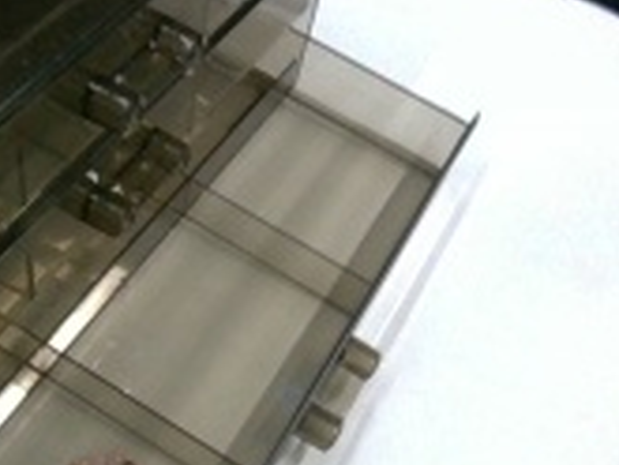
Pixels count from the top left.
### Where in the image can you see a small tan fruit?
no small tan fruit visible

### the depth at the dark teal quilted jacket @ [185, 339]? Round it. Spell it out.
dark teal quilted jacket not visible

